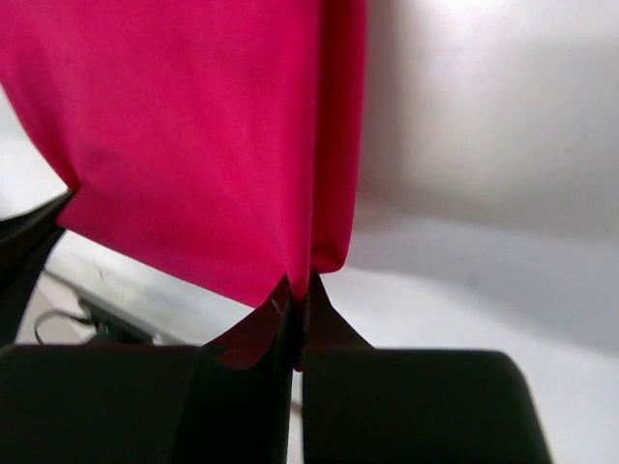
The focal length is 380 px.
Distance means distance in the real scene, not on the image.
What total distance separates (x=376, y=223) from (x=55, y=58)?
190 mm

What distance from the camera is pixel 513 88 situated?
0.103 metres

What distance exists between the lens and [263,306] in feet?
0.343

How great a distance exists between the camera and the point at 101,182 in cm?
23.6

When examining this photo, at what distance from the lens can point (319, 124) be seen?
5.21 inches

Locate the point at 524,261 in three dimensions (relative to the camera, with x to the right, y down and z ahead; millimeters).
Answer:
(74, 11, 134)

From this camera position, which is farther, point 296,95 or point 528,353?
point 528,353

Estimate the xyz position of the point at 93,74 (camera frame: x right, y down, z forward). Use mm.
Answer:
(-111, -79, 190)

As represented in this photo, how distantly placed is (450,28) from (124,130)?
167mm

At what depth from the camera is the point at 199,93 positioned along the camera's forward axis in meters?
0.160

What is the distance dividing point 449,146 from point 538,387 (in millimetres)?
120

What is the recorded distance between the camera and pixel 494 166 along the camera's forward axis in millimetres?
119

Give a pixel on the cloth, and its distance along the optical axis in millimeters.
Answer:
[193, 126], 172 millimeters

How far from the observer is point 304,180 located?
141 millimetres

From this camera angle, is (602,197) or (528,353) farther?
(528,353)

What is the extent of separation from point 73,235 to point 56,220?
0.604 feet

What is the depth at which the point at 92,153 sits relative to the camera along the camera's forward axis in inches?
8.83

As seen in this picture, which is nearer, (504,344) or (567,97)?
(567,97)
